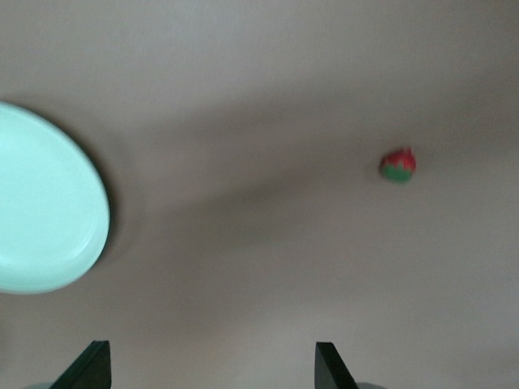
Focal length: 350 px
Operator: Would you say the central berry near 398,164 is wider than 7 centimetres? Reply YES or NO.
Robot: NO
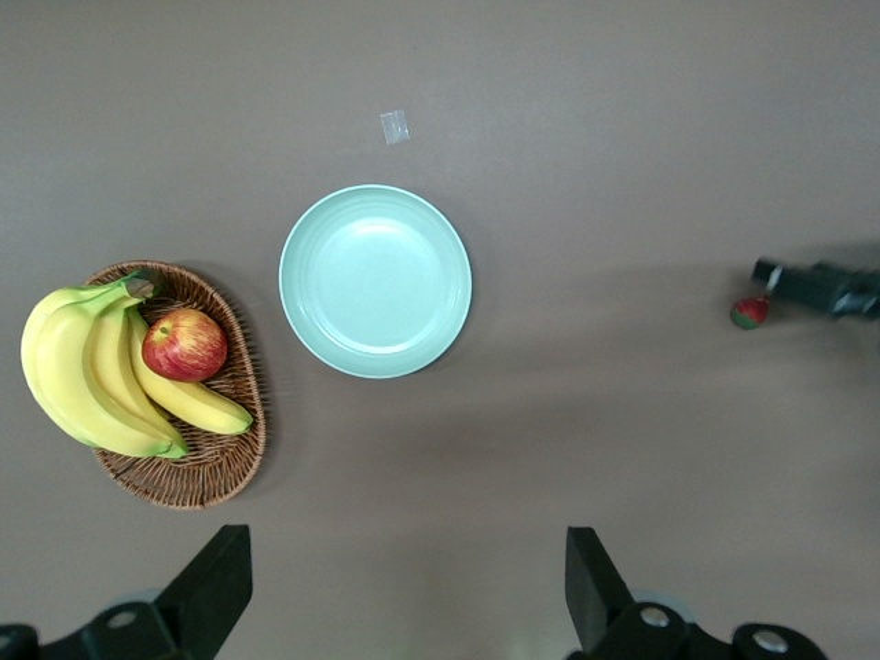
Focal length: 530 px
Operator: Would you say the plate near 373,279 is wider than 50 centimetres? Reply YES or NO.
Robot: NO
